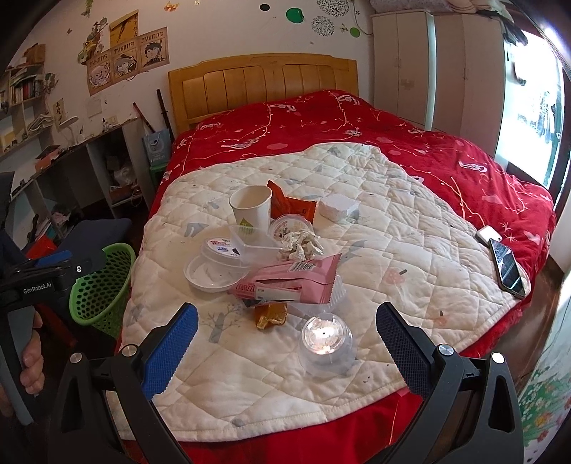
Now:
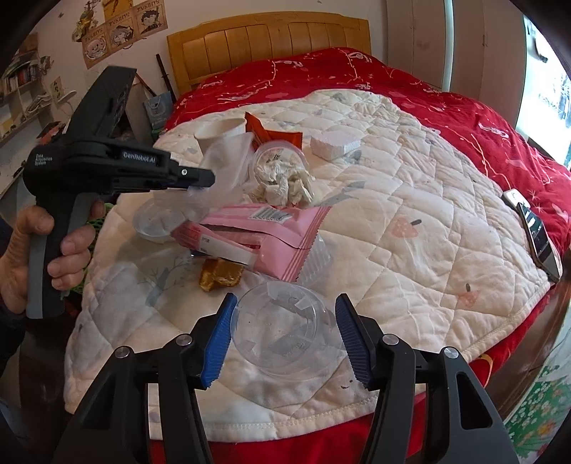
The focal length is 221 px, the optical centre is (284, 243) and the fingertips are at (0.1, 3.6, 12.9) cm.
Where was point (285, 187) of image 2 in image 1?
[301, 251]
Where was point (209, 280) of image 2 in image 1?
[264, 321]
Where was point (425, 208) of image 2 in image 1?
[410, 260]
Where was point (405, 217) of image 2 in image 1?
[395, 269]
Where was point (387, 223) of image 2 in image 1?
[383, 274]
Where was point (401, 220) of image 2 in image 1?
[392, 271]
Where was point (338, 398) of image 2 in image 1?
[362, 389]
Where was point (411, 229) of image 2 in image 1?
[399, 277]
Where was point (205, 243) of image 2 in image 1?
[260, 292]
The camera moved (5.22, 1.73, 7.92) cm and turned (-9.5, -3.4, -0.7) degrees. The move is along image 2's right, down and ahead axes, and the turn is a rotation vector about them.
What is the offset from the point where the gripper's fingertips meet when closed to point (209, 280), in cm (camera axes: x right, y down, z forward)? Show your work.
Same point in image 1: (264, 321)
Lens distortion: small
Corrected for the turn = (264, 321) rotated by (9.5, 3.4, 0.7) degrees = (277, 281)
Shift in x = 277 - 209 = 68 px
Pixels from centre = 277 - 284 = -7 px
Depth = (focal length * move right - pixels from centre * move ahead) / shift = (221 * 5.22 - (-7) * 7.92) / 68 = (1153.62 - (-55.44)) / 68 = 1209.06 / 68 = 17.8 cm
Right of the camera: about -6.4 cm
Down from the camera: about 3.2 cm
From the fingertips = (right, down, depth) - fingertips = (-6.4, 3.2, 17.8) - (0.1, 3.6, 12.9) = (-6.5, -0.4, 4.9) cm
Between the fingers? no
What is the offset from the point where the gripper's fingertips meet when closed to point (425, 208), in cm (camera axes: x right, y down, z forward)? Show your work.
Same point in image 1: (410, 260)
Lens distortion: too large to triangulate
Depth: about 20.1 cm
Right of the camera: about 15.3 cm
Down from the camera: about -3.7 cm
From the fingertips = (right, down, depth) - fingertips = (15.3, -3.7, 20.1) - (0.1, 3.6, 12.9) = (15.2, -7.3, 7.2) cm
Between the fingers? no
